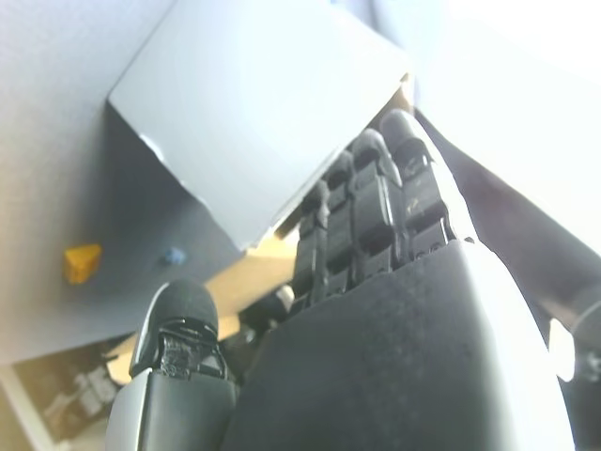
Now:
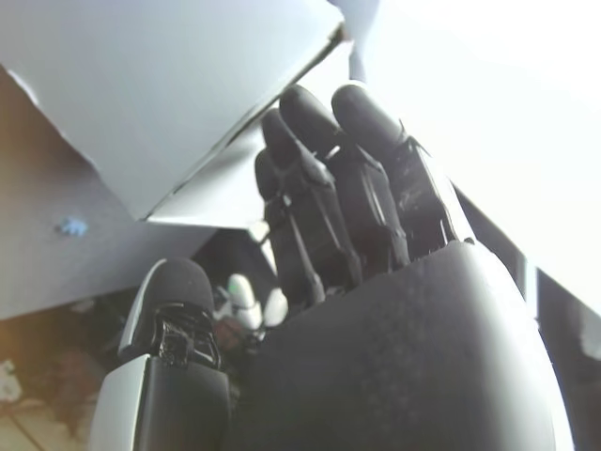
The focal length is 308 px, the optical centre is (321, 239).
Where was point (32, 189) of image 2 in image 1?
[146, 226]
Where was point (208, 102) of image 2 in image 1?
[297, 149]
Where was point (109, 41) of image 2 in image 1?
[217, 106]
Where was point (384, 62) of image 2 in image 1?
[451, 89]
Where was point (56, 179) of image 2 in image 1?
[165, 217]
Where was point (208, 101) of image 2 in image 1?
[298, 148]
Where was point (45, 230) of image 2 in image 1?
[153, 260]
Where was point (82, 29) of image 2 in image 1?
[196, 98]
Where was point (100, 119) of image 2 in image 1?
[211, 169]
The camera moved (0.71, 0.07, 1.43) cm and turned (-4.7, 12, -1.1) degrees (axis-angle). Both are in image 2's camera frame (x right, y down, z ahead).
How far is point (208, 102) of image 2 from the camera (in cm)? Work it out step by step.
Match in image 1: (297, 149)
Lens distortion: small
Without the rotation = (297, 149) rotated by (4.7, -12, 1.1) degrees = (230, 115)
Disparity in x = 230 - 208 = 22 px
Pixels from centre = 230 - 321 = -91 px
Depth = (focal length · move right - pixels from centre · move ahead) / disparity = (308 · 0.71 - (-91) · 1.43) / 22 = (218.68 - (-130.13)) / 22 = 348.81 / 22 = 15.9 cm
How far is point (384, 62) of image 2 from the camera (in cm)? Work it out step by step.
Match in image 1: (451, 89)
Lens distortion: small
Without the rotation = (451, 89) rotated by (4.7, -12, 1.1) degrees = (387, 69)
Disparity in y = 69 - 62 = 7 px, too small to triangulate
Depth ≈ 39.5 cm
